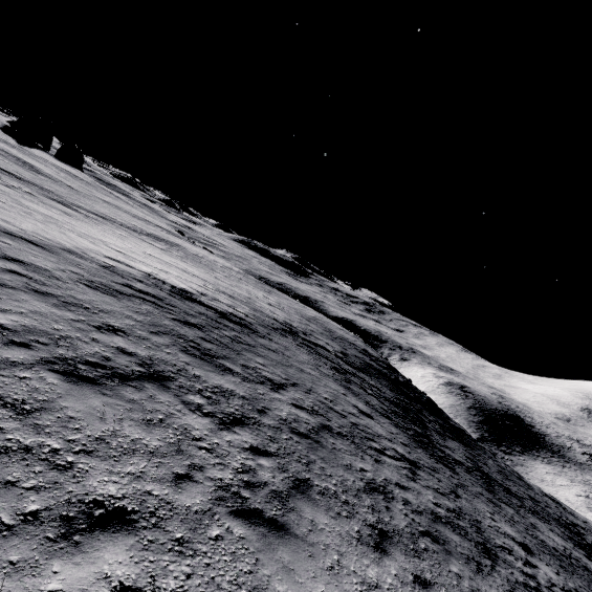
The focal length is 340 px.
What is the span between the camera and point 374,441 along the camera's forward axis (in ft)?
43.1

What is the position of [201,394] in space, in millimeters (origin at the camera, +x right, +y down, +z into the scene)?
(-2382, 2530, 8502)

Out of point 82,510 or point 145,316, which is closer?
point 82,510

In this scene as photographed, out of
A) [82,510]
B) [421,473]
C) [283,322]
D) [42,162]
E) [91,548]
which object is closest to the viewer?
[91,548]

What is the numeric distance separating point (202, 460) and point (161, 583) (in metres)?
2.38

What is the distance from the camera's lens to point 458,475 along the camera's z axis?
56.2ft

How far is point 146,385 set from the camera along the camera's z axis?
752 centimetres

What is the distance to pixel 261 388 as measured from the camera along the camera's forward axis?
11.2 meters

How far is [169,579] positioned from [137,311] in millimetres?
8843

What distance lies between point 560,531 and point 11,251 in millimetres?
33358

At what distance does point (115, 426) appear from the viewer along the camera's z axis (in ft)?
18.9

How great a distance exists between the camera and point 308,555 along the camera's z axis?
17.9ft

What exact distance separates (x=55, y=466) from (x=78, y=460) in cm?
31

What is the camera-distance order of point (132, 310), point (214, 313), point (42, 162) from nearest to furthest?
point (132, 310), point (214, 313), point (42, 162)

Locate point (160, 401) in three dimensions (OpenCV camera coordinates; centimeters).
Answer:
(-290, 231, 723)

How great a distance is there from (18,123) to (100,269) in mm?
89714

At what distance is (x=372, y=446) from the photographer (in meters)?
12.4

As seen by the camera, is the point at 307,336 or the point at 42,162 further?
the point at 42,162

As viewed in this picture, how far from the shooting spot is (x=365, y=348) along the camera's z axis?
37.0 metres

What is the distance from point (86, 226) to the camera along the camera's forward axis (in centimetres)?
2101

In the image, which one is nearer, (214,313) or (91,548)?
(91,548)

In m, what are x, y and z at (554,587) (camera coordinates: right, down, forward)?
(8.94, 10.09, 11.31)

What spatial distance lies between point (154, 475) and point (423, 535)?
23.6 feet
